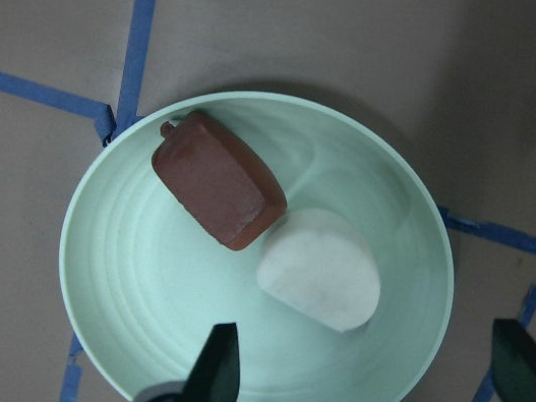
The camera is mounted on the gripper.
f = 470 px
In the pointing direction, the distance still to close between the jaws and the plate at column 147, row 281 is 8.9 cm.
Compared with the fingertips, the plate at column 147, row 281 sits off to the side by 10.7 cm to the left.
